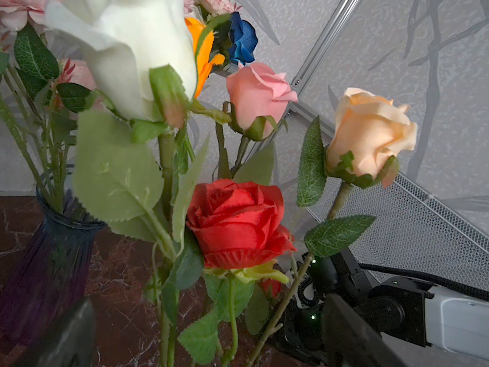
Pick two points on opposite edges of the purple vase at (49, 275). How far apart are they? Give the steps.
Physical size ≈ 8.9 cm
Edge pixels: (17, 264), (84, 288)
Size in pixels = √((84 - 17)² + (288 - 264)²) = 71 px
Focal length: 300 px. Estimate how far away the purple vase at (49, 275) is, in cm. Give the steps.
Depth = focal length × physical size / size in pixels = 300 × 8.9 / 71 = 37.6 cm
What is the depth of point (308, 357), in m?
0.482
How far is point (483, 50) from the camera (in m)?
0.610
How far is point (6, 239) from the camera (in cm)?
50.4
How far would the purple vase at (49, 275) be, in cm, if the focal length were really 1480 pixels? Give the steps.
Depth = focal length × physical size / size in pixels = 1480 × 8.9 / 71 = 185.5 cm
